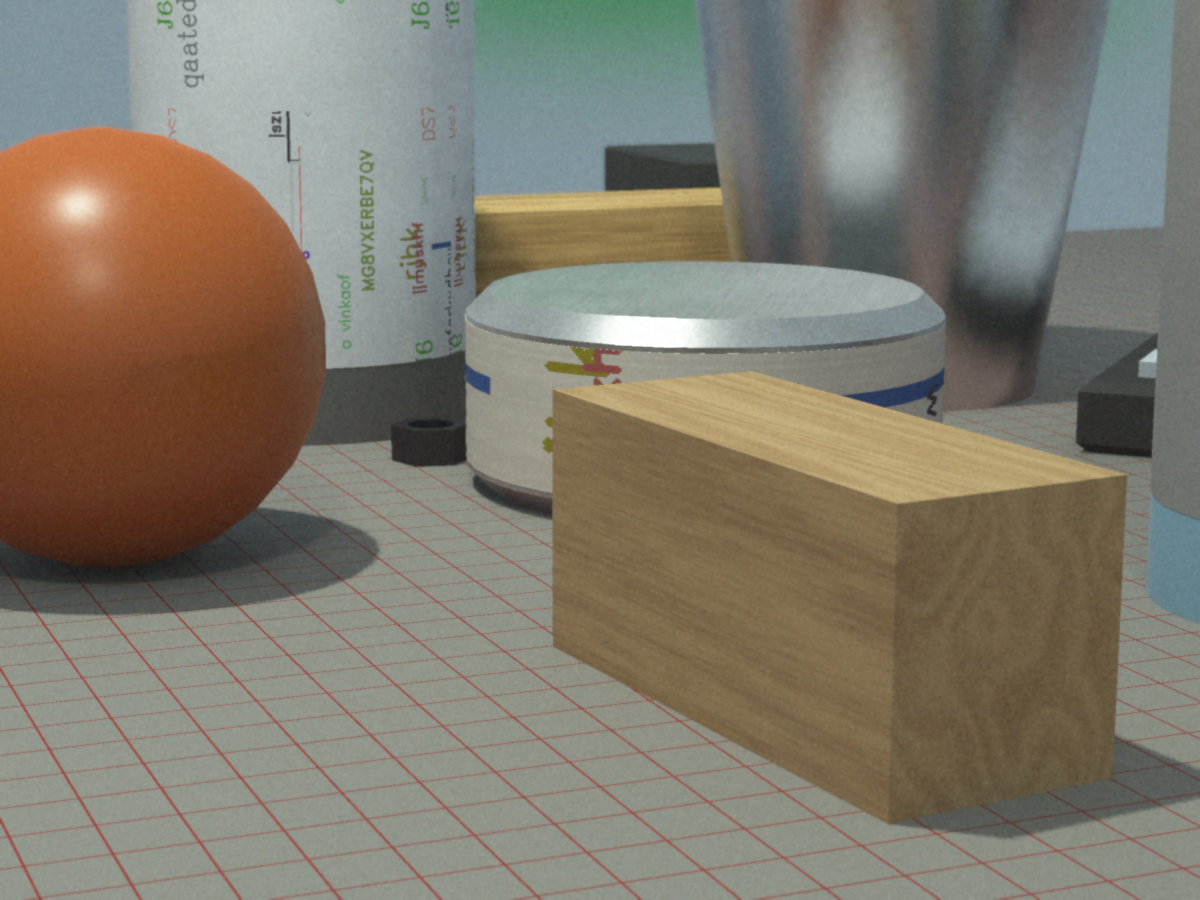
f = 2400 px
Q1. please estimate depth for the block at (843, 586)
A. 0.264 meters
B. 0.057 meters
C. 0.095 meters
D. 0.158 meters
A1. A

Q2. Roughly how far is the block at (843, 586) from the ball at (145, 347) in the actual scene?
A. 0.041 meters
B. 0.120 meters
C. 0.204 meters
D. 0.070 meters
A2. B

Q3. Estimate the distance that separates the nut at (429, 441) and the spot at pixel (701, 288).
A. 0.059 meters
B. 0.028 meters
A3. A

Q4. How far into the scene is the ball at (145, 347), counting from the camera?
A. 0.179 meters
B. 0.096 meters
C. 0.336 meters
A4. C

